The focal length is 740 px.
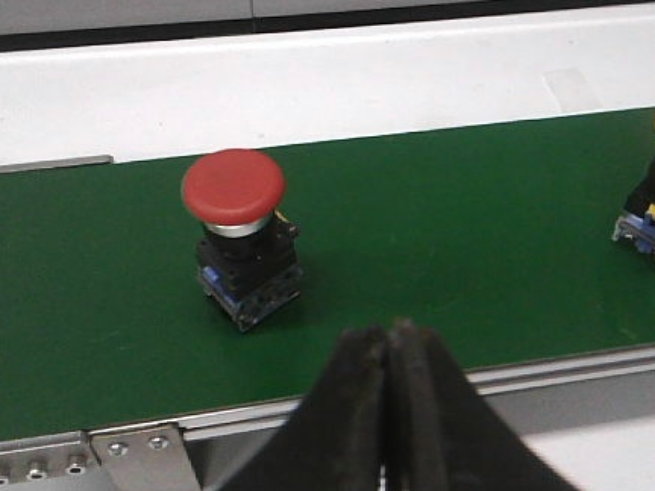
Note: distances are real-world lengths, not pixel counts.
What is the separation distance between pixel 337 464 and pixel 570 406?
0.323 m

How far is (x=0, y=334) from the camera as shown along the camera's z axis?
33.1cm

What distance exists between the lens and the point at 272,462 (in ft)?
0.261

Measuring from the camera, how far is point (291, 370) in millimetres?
314

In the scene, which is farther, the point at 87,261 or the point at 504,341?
the point at 87,261

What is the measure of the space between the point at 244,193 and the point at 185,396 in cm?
8.9

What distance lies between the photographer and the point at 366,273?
343 millimetres

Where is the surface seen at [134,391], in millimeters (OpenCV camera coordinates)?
(-77, 59, 312)

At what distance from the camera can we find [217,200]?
28.0cm

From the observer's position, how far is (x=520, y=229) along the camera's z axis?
35.6cm

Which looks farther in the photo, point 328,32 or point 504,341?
point 328,32

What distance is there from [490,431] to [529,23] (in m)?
0.547

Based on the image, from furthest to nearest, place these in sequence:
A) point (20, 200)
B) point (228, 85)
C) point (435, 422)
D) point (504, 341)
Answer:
point (228, 85) → point (20, 200) → point (504, 341) → point (435, 422)

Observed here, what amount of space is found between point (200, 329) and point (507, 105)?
294 millimetres

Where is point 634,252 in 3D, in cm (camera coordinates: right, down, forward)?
(14.5, 0.3, 34.2)

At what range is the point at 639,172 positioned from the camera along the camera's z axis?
37.5cm

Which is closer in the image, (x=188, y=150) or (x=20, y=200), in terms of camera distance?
(x=20, y=200)

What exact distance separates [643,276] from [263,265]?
0.173 m

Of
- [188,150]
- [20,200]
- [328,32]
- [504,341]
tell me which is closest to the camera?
[504,341]

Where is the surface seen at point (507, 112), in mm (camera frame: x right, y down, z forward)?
(126, -93, 510)

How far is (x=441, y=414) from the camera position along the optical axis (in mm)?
87

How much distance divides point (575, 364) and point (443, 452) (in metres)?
0.253

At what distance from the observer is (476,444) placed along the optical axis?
81 mm
